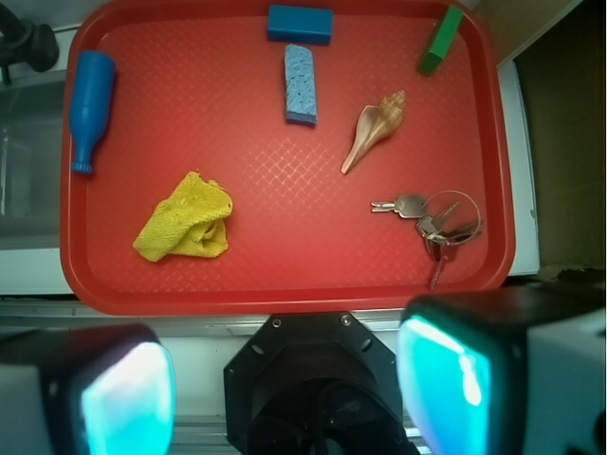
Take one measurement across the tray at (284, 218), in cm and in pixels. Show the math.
Real span ≈ 37.7 cm
Edges: (62, 157), (507, 157)
Span in pixels = 507 - 62 = 445 px
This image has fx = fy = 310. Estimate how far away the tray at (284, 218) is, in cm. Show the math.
Depth = focal length × real span / span in pixels = 310 × 37.7 / 445 = 26.3 cm
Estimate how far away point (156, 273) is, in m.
0.26
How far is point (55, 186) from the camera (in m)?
0.27
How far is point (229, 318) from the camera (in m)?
0.26
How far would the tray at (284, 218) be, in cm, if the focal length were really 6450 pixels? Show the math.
Depth = focal length × real span / span in pixels = 6450 × 37.7 / 445 = 546.4 cm
